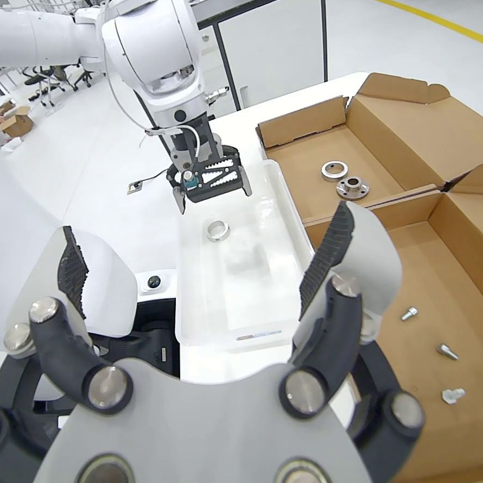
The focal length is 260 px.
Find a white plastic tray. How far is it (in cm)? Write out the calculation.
Location: (237, 296)
Edges: (241, 350), (249, 169)
Apparent size = √((249 - 241)² + (350 - 169)²) = 181 px
Actual size ≈ 31.3 cm
Distance = focal length · actual size / apparent size = 260 · 31.3 / 181 = 45.0 cm
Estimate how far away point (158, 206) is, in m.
1.821
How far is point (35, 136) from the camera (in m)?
3.818
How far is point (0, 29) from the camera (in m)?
0.362
